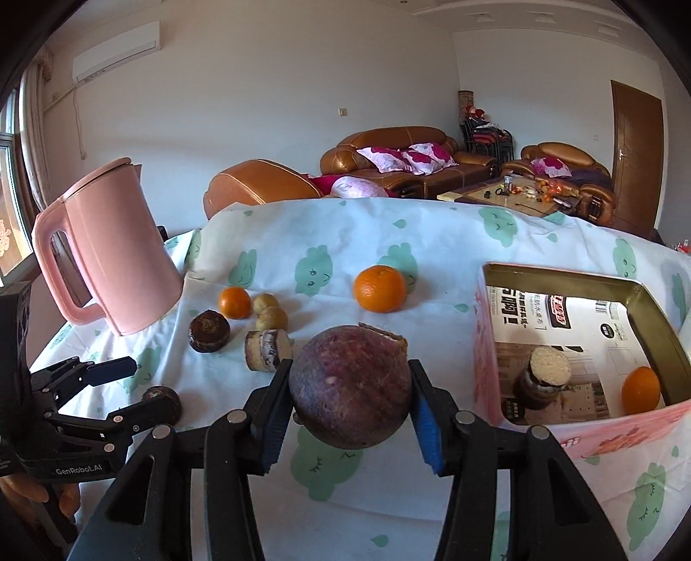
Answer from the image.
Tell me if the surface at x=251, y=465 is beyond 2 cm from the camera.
yes
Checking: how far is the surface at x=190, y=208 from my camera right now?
186.8 cm
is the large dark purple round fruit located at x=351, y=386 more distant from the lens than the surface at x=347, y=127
no
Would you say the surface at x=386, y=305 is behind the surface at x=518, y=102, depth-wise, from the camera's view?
no
